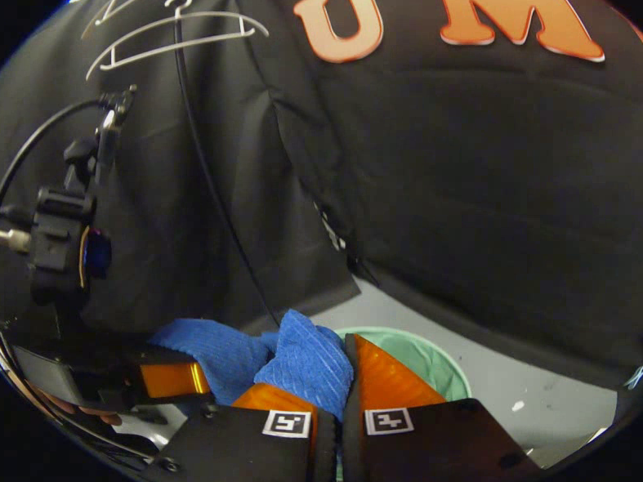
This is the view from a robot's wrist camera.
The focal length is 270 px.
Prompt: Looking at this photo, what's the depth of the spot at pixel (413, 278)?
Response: Depth: 88.0cm.

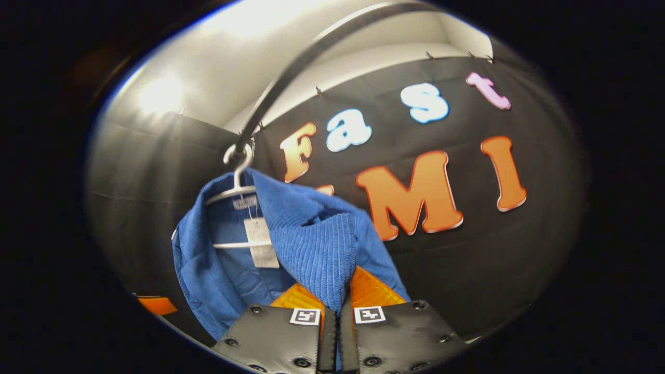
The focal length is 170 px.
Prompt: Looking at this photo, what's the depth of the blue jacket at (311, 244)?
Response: Depth: 12.1cm.

